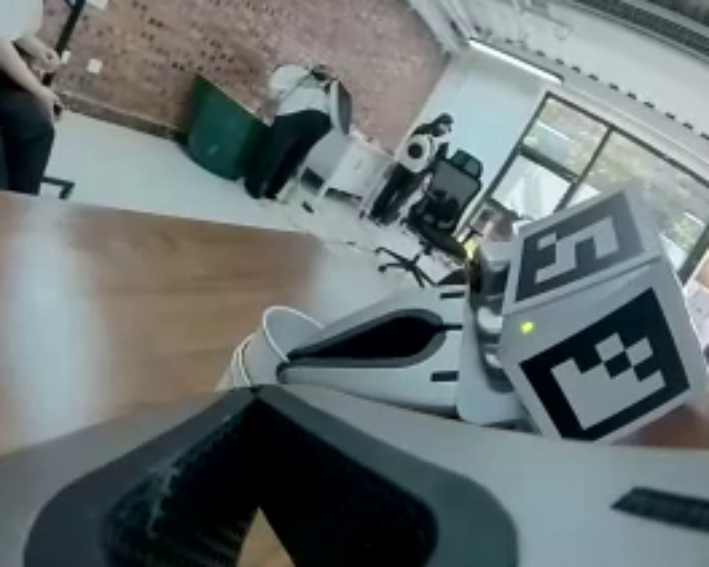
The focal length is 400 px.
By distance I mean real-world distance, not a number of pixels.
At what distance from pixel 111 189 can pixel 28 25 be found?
42.42 inches

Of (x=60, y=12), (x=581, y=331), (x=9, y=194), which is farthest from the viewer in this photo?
(x=60, y=12)

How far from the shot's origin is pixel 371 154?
14.858 feet

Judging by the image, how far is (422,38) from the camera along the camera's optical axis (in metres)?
4.605

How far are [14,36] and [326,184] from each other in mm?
3612

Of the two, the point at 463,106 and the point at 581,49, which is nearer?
the point at 581,49

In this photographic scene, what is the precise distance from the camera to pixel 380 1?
3.653 m

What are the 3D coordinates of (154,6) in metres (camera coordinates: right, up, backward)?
(-1.328, 1.876, -2.120)

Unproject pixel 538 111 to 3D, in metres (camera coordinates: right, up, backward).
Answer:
(2.476, 2.091, -4.934)

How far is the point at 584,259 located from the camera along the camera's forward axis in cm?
16.0

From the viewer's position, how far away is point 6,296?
261 mm

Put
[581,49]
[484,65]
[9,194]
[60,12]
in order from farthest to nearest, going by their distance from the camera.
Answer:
[484,65], [581,49], [60,12], [9,194]

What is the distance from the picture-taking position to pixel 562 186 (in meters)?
4.930

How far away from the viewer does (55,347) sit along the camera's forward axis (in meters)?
0.269

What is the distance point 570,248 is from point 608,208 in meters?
0.028

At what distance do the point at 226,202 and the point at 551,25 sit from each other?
3309 millimetres

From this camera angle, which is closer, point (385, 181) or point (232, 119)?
point (232, 119)

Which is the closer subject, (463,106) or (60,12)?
(60,12)

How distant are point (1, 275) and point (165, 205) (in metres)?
2.057

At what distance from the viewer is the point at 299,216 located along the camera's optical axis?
3390 millimetres

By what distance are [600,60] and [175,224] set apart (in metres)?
5.088

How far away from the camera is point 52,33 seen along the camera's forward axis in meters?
1.760

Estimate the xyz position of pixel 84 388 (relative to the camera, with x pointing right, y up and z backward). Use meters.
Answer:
(-0.194, -0.089, -0.266)
